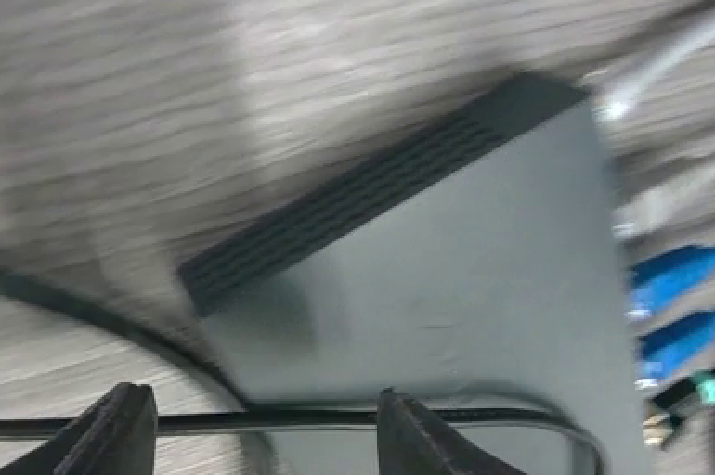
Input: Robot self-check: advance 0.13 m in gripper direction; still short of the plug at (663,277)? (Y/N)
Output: N
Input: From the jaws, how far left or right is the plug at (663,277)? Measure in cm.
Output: Approximately 11.1 cm right.
